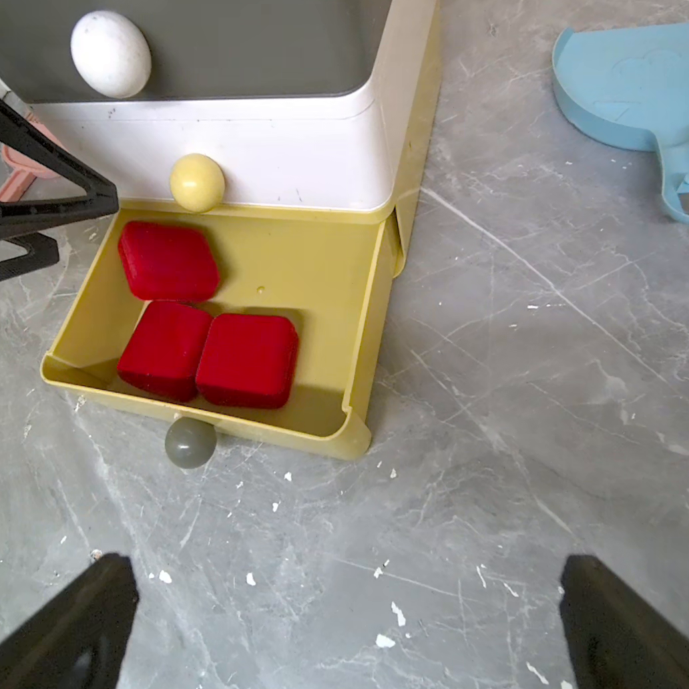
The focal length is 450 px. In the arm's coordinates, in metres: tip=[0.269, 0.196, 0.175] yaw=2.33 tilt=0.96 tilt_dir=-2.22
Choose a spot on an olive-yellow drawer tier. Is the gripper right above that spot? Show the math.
Olive-yellow drawer tier: pixel (305, 267)
Going straight down, the gripper lands at: (407, 575)
Error right in the picture: about -0.062 m
Error up in the picture: about 0.186 m
Picture right, in the arm's axes = (cos(yaw), sin(yaw)) = (cos(2.33), sin(2.33)) = (-0.688, 0.725)
Picture up, in the arm's axes = (-sin(yaw), cos(yaw)) = (-0.725, -0.688)
Move = error right * picture right + error up * picture up = -0.062 * (-0.688, 0.725) + 0.186 * (-0.725, -0.688) = (-0.092, -0.173) m
Goal = tip + move = (0.269, 0.196) + (-0.092, -0.173) = (0.177, 0.023) m
Distance to move = sqrt((-0.092)^2 + (-0.173)^2) = 0.196 m
Lined up (within 0.02 m)? 0.196 >= 0.02, so no
